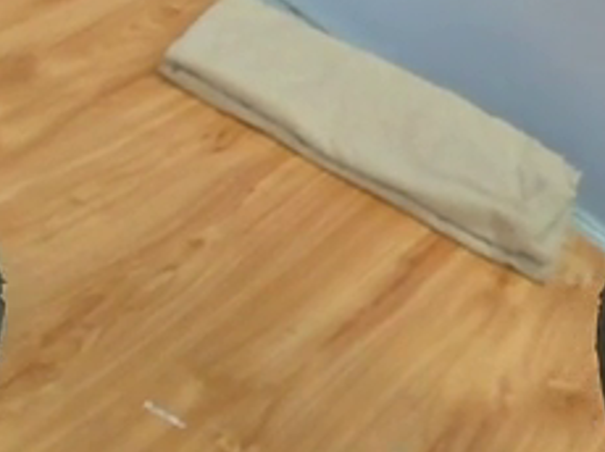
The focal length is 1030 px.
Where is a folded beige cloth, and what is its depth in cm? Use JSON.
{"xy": [374, 127], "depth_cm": 79.8}
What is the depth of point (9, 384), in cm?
56.8
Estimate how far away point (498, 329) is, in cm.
71.8
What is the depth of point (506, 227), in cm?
75.5
